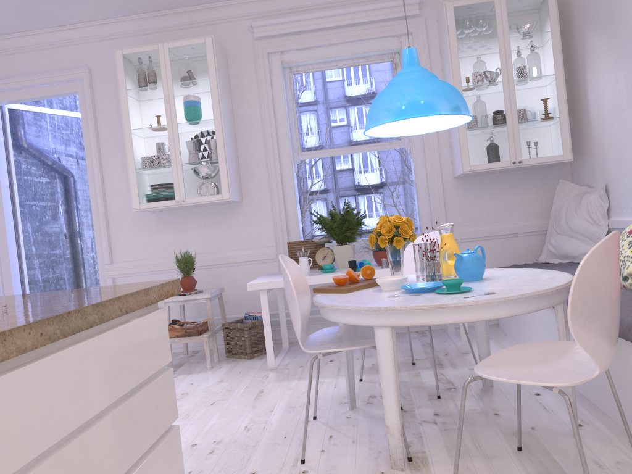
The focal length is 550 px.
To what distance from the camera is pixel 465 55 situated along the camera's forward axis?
13.6ft

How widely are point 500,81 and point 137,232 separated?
3.25 meters

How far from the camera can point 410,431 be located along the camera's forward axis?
8.00 ft

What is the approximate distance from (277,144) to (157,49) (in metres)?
1.21

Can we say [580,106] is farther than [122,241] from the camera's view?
No

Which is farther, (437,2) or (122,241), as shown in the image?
(122,241)

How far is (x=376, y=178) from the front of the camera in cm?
793

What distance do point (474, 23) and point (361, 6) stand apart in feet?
3.04

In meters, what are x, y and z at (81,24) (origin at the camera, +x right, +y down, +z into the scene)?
(-2.04, -1.84, 4.75)

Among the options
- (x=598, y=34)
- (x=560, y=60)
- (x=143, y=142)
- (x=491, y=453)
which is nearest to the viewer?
(x=491, y=453)

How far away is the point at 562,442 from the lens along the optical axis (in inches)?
85.0

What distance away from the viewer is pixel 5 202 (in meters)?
5.02

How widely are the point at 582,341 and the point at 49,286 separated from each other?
5162 millimetres

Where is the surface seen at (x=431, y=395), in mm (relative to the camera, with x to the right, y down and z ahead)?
(606, 837, 2882)

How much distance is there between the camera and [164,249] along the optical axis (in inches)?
189

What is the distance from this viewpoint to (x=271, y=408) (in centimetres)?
295

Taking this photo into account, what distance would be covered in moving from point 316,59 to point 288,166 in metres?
0.94

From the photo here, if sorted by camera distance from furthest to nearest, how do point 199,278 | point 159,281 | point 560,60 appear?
point 199,278 → point 560,60 → point 159,281

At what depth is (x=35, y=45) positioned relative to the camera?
4.85m

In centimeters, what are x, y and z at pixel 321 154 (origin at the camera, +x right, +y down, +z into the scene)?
(5, -72, 479)

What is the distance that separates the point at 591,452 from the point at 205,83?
3.60m

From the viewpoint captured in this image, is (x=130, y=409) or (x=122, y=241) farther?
(x=122, y=241)

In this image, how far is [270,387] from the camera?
3.37 metres
